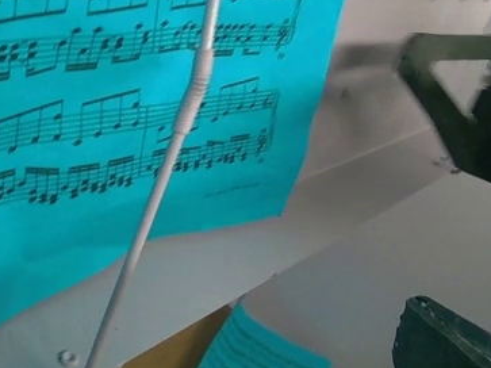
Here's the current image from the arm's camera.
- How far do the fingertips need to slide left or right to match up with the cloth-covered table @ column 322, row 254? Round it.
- can't see any cloth-covered table
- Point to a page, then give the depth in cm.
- column 18, row 54, 12 centimetres
